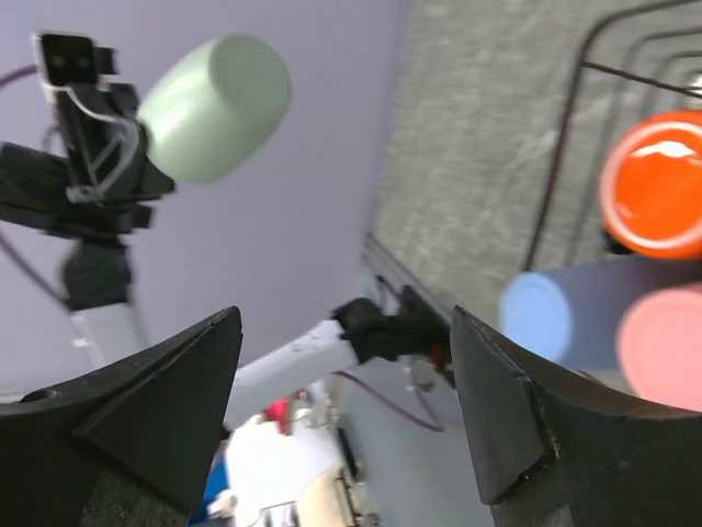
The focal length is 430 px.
Question: Scanning the image like a line of Arabic text, which would you come to first, the pale green round tumbler or the pink cup?
A. the pink cup
B. the pale green round tumbler
Answer: A

Question: If I drag the pale green round tumbler straight toward the orange mug, which way does it move in the image, right or left?
A. right
B. left
Answer: A

Question: If you crop this photo a little at a time from the top edge, which of the orange mug or the pale green round tumbler gets cut off first?
A. the pale green round tumbler
B. the orange mug
Answer: A

Question: If I nudge the pink cup horizontally to decrease its separation from the gripper, does it move left or right?
A. right
B. left
Answer: B

